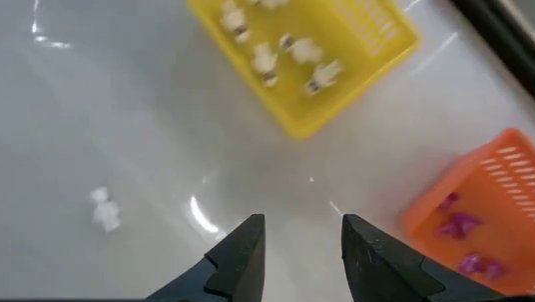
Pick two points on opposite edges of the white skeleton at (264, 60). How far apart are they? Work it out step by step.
True size: about 3.2 cm
Endpoints: (264, 43), (264, 83)
Size in pixels = 83 - 43 = 40 px
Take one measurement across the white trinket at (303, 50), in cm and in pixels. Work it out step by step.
True size: about 3.2 cm
Endpoints: (287, 34), (316, 62)
Size in pixels = sqrt((316 - 287)^2 + (62 - 34)^2) = 40 px
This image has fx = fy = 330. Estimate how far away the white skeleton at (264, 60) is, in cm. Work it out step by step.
Depth = focal length * true size / size in pixels = 330 * 3.2 / 40 = 26.4 cm
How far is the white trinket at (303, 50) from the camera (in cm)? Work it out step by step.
Depth = focal length * true size / size in pixels = 330 * 3.2 / 40 = 26.4 cm
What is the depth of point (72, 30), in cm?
26.5
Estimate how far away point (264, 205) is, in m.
0.274
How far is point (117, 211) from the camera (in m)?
0.265
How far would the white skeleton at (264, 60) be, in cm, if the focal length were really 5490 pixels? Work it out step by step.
Depth = focal length * true size / size in pixels = 5490 * 3.2 / 40 = 439.2 cm
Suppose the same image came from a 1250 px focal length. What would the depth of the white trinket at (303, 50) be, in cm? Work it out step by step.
Depth = focal length * true size / size in pixels = 1250 * 3.2 / 40 = 100.0 cm
